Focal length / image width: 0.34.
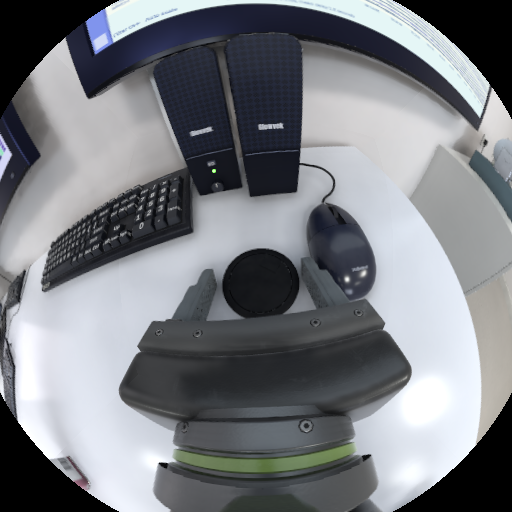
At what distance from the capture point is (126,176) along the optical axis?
0.871 ft

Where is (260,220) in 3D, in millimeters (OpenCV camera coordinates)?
(5, -43, 207)

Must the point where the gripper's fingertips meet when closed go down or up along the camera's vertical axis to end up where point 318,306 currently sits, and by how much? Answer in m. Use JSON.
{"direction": "down", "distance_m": 0.019}

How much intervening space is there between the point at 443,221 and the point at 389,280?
2.147 feet

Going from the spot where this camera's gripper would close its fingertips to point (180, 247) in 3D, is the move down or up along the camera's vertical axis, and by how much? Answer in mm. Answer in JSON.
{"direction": "up", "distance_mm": 26}

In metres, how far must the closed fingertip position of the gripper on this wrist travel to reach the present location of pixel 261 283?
0.011

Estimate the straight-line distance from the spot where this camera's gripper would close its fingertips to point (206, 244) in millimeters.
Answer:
74

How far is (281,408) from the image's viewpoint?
0.033 meters

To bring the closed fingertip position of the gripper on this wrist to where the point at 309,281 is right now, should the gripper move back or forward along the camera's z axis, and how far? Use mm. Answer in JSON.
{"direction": "back", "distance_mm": 31}

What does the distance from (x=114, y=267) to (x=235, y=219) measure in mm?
192

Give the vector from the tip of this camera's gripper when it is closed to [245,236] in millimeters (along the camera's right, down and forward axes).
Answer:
(-14, -38, 34)

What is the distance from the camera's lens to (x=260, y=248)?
7.28 inches

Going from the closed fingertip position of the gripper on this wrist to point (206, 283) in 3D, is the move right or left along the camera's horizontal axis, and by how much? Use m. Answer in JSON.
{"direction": "left", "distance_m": 0.042}

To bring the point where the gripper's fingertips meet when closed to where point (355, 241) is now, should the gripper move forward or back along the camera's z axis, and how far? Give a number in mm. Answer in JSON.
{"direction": "back", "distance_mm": 25}

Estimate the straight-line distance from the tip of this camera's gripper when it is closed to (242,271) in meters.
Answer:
0.018

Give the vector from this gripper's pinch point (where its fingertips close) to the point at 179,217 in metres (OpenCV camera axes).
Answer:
(-0.095, -0.062, 0.033)

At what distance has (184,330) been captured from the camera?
0.230 feet

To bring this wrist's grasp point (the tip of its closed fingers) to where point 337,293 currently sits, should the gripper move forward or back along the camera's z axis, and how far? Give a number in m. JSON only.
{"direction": "back", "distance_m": 0.064}

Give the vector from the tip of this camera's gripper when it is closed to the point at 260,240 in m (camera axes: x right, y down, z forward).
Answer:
(0.003, -0.033, 0.029)

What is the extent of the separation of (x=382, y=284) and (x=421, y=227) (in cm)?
14.2
